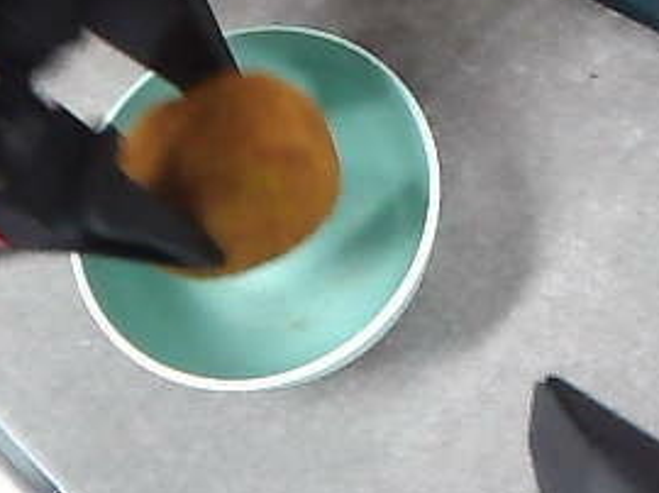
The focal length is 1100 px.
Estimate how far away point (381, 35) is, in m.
0.408
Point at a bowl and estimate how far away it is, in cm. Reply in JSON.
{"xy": [369, 264], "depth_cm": 36.5}
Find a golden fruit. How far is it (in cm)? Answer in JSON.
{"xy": [228, 169], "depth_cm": 29.0}
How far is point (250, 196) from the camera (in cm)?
29.1
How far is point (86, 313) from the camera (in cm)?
40.3
